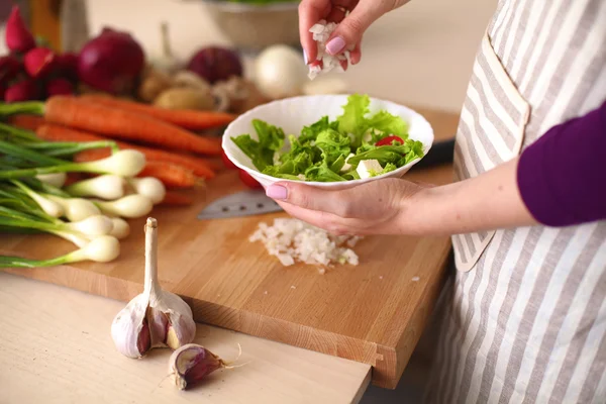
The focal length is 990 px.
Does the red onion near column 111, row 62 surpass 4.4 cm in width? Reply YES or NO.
YES
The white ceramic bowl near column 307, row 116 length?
close to 19.7 cm
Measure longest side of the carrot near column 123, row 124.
It's about 20.1 cm long.
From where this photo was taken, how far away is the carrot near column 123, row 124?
101.7 cm or so.
